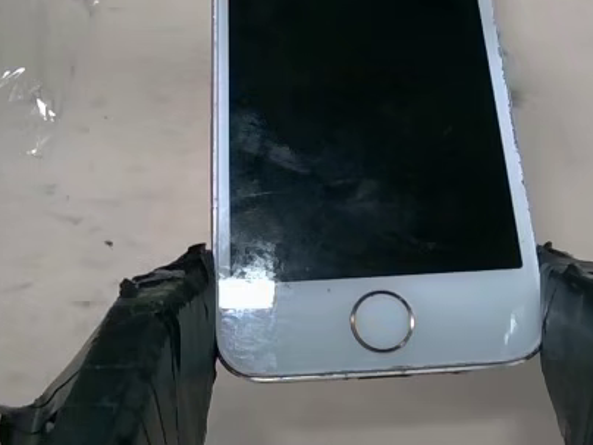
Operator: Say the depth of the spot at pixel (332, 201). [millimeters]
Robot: Approximately 100 millimeters
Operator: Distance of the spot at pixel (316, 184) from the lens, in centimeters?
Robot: Approximately 10.2 centimeters
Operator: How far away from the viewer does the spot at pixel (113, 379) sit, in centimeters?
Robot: Approximately 6.4 centimeters
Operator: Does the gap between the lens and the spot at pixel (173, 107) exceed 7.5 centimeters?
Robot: Yes
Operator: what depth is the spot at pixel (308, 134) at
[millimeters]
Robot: Approximately 104 millimeters
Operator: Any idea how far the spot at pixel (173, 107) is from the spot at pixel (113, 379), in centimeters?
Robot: Approximately 8.6 centimeters
